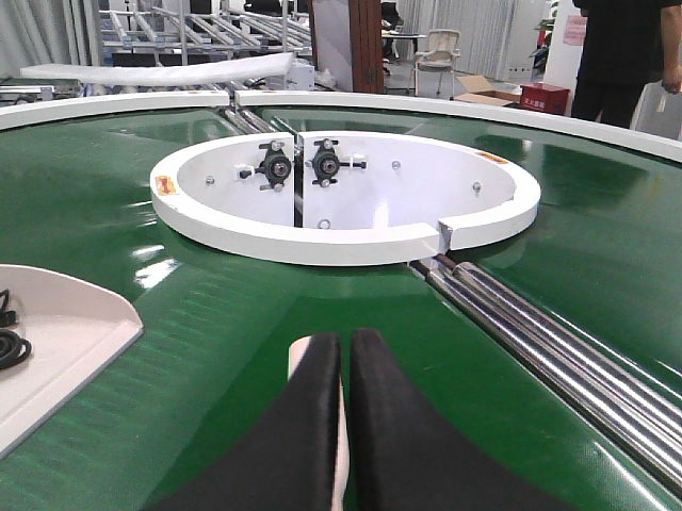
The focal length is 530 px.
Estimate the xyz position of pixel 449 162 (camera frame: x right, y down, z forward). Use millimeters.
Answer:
(224, -160, 1112)

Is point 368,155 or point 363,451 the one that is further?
point 368,155

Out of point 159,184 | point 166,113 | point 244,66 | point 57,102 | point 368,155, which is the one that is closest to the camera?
point 159,184

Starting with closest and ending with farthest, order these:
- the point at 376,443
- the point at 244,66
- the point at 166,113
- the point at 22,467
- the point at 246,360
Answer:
the point at 376,443 → the point at 22,467 → the point at 246,360 → the point at 166,113 → the point at 244,66

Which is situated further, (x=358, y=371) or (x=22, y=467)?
(x=22, y=467)

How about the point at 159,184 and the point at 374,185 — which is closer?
the point at 159,184

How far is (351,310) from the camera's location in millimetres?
569

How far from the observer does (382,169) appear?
1.187 metres

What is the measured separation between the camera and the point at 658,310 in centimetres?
60.1

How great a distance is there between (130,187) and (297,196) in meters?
0.392

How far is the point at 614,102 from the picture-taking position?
111.06 inches

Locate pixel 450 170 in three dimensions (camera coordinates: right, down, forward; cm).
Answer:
(22.6, -14.2, 111.0)

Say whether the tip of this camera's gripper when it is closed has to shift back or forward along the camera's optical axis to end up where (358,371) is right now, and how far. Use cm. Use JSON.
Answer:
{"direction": "back", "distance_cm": 2.4}

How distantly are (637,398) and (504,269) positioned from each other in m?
0.246

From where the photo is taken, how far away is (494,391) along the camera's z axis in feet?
1.501

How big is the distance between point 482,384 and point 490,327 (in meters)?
0.101

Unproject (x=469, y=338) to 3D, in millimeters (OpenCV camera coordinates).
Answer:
(127, 101, 532)

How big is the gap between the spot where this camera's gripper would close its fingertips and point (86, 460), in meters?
0.331

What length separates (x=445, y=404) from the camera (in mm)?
442

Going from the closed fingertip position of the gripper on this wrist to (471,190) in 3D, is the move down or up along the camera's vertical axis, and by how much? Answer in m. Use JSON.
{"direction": "up", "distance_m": 0.128}

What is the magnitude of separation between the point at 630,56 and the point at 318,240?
2.679 m

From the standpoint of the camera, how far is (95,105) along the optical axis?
54.53 inches

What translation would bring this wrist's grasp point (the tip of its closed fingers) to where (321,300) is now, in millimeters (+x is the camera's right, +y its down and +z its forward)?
(-24, 39, 463)

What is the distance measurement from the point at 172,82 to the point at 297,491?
7.043 ft

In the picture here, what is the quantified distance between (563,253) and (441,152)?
0.447 m

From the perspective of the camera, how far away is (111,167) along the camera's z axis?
984mm

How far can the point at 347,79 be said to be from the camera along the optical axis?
2.227m
